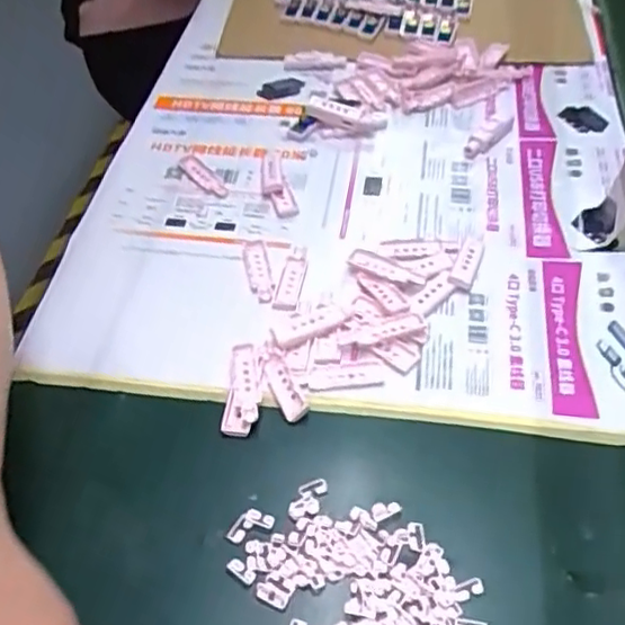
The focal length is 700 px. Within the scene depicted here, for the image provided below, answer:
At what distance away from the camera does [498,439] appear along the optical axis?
0.39m

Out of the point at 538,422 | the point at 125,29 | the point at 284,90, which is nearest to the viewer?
the point at 538,422

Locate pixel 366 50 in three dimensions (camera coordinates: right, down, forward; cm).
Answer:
(5.2, -25.3, 68.1)

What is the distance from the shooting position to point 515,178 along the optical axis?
1.778 feet

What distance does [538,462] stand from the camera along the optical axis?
1.229 ft

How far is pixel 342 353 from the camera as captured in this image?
0.42 metres

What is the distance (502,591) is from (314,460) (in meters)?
0.12

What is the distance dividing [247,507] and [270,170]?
0.891 ft

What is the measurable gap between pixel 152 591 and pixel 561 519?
8.10 inches

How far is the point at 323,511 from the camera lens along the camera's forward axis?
357mm

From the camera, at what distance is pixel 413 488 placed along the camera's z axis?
0.36m

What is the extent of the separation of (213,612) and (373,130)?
1.267ft

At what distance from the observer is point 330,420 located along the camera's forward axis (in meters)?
0.40

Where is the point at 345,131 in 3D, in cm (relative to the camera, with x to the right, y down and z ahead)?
(2.6, -14.6, 56.6)

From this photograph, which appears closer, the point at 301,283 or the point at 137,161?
the point at 301,283

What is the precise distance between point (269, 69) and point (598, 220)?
0.34 meters

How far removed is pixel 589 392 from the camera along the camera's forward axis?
1.321ft

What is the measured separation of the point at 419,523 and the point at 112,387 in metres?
0.20

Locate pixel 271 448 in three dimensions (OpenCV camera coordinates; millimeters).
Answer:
(-23, 76, 389)

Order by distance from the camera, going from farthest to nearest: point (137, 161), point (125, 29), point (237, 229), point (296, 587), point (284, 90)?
point (125, 29), point (284, 90), point (137, 161), point (237, 229), point (296, 587)

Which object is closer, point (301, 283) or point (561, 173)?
point (301, 283)

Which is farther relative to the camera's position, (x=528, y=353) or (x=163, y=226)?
(x=163, y=226)

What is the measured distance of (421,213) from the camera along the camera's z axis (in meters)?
0.52
